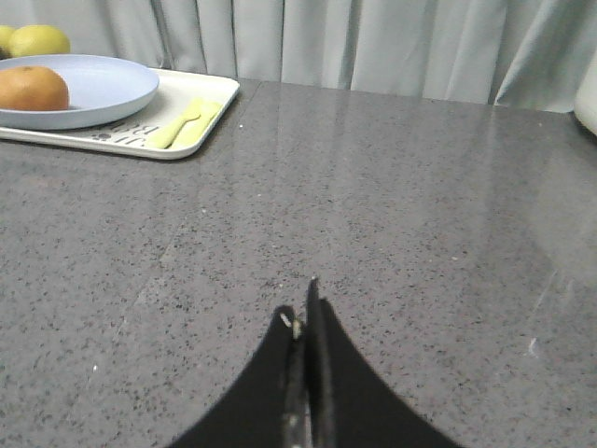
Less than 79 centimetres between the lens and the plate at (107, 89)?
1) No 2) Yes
2) Yes

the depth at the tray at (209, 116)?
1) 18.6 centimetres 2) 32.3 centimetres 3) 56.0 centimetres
3) 56.0 centimetres

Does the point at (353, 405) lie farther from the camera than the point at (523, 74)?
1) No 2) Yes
1) No

